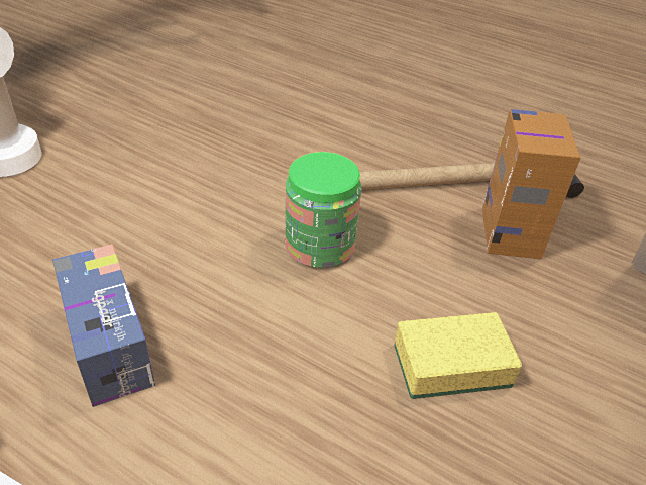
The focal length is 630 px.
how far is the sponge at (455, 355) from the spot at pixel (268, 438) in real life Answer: 19.7cm.
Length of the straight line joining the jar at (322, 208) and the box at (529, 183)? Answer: 23.6cm.
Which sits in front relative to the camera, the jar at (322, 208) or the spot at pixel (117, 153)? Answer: The jar at (322, 208).
